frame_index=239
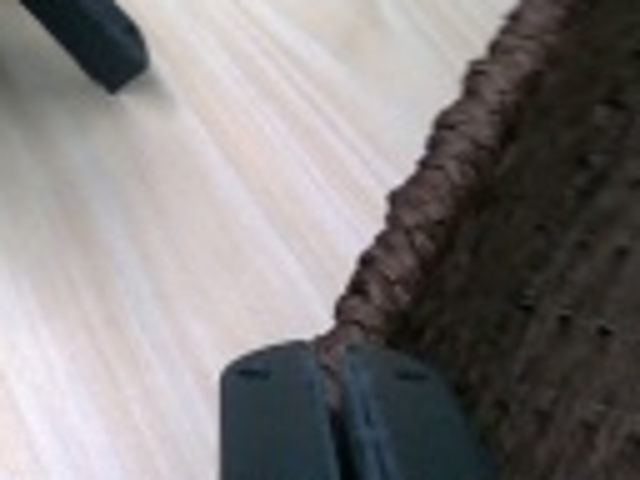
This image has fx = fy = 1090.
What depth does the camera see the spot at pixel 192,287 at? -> around 281 millimeters
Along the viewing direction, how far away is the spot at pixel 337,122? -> around 319 millimeters
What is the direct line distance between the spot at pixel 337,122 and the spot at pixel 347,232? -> around 41 millimeters
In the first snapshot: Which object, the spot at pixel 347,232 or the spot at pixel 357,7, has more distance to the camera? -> the spot at pixel 357,7
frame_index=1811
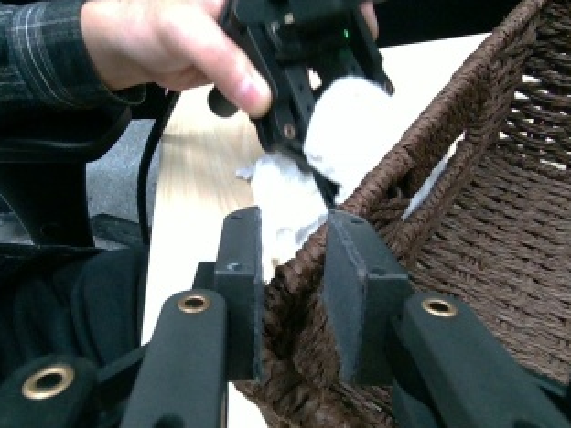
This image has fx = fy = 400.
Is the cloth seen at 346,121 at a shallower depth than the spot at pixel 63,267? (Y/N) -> Y
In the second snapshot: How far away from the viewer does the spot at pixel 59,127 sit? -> around 304 millimeters
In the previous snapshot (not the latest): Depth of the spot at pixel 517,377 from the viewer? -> around 234 millimeters
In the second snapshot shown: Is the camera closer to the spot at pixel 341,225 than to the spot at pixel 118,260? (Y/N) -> Y
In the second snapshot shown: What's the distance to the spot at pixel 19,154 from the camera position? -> around 300 millimeters
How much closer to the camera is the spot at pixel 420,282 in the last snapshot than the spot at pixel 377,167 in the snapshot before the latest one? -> 78 millimeters
